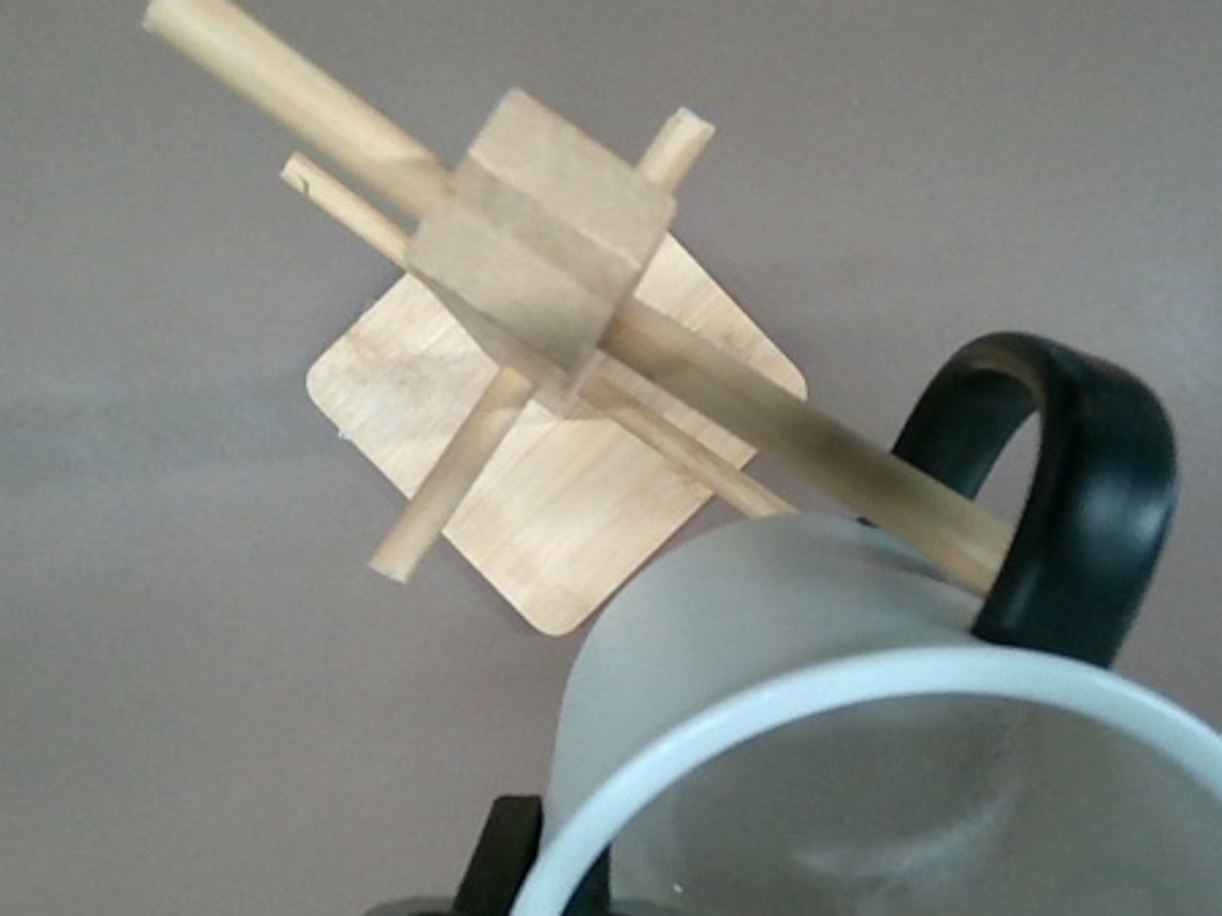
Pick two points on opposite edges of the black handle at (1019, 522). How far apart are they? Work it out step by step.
Actual span: about 3.5 cm
Edges: (976, 636), (1083, 355)
Span in pixels = sqrt((1083 - 976)^2 + (636 - 355)^2) = 301 px
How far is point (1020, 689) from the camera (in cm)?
11.1
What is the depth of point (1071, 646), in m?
0.112
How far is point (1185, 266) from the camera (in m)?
0.472
